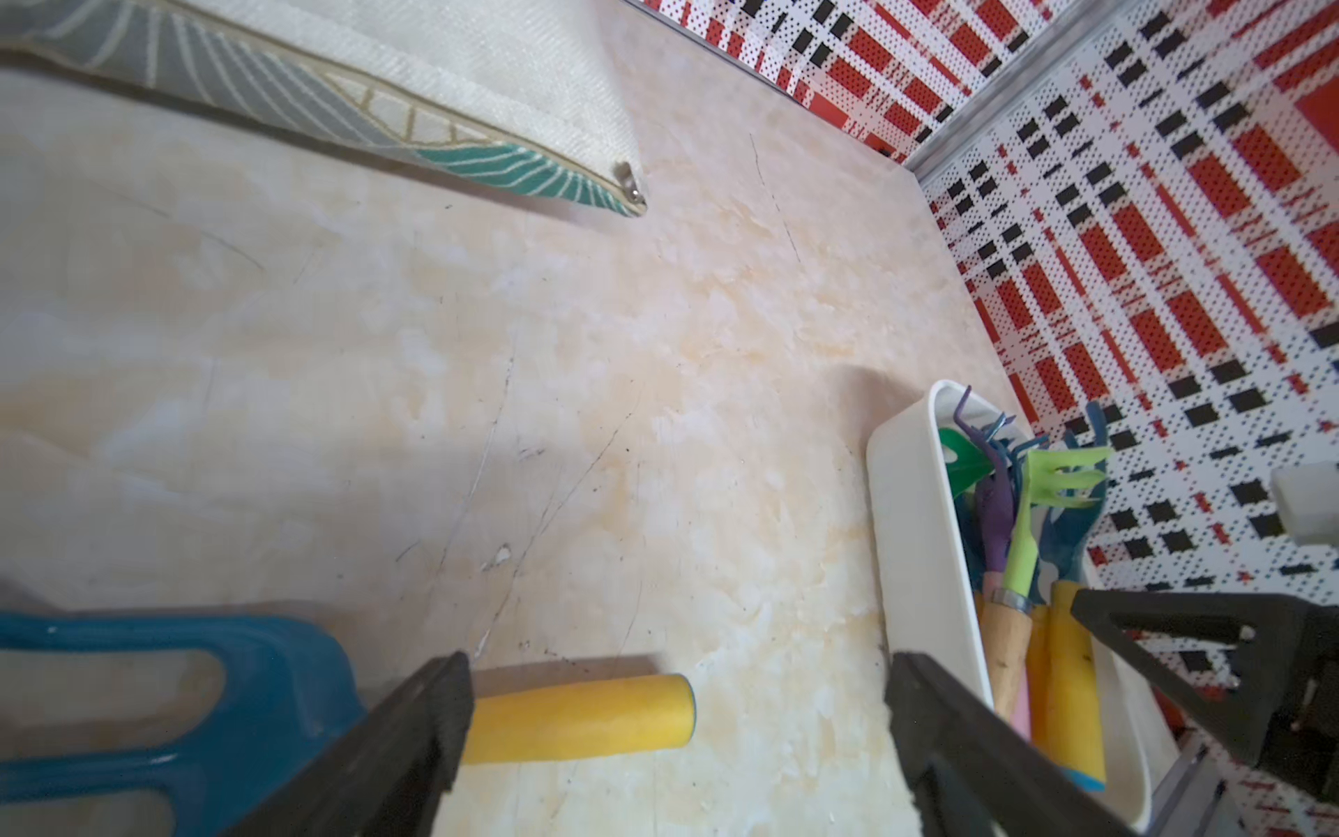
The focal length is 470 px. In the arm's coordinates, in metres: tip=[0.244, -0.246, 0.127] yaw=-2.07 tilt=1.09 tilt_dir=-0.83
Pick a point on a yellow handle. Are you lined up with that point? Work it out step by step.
Yellow handle: at (579, 718)
Going straight down, the gripper lands at: (526, 692)
Gap right in the picture ≈ 0.019 m
Gap up in the picture ≈ -0.008 m
Picture right, in the arm's axes = (cos(yaw), sin(yaw)) = (cos(-2.07), sin(-2.07)) = (-0.479, -0.878)
Picture up, in the arm's axes = (-sin(yaw), cos(yaw)) = (0.878, -0.479)
Move = gap right × picture right + gap up × picture up = 0.019 × (-0.479, -0.878) + (-0.008) × (0.878, -0.479) = (-0.016, -0.013) m
Target = tip + move = (0.244, -0.246) + (-0.016, -0.013) = (0.228, -0.259) m
Distance to move = √((-0.016)² + (-0.013)²) = 0.021 m
Lined up (within 0.02 m)? 0.021 ≥ 0.02, so no
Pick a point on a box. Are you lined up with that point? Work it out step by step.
Box: at (913, 506)
Going straight down, the gripper lands at: (526, 692)
Gap right in the picture ≈ 0.223 m
Gap up in the picture ≈ 0.098 m
Picture right, in the arm's axes = (cos(yaw), sin(yaw)) = (cos(-2.07), sin(-2.07)) = (-0.479, -0.878)
Picture up, in the arm's axes = (-sin(yaw), cos(yaw)) = (0.878, -0.479)
Move = gap right × picture right + gap up × picture up = 0.223 × (-0.479, -0.878) + 0.098 × (0.878, -0.479) = (-0.021, -0.243) m
Target = tip + move = (0.244, -0.246) + (-0.021, -0.243) = (0.223, -0.489) m
Distance to move = √((-0.021)² + (-0.243)²) = 0.244 m
Lined up (within 0.02 m)? 0.244 ≥ 0.02, so no
